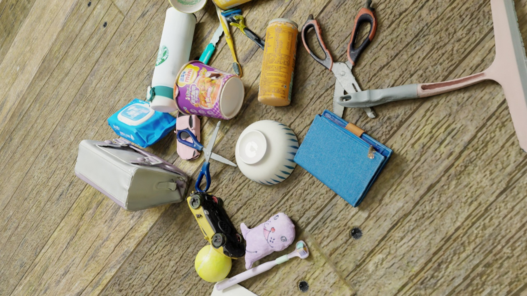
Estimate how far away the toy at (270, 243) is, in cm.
64.0
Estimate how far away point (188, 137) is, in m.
0.765
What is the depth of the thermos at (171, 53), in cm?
79.6
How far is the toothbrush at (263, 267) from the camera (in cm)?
64.2
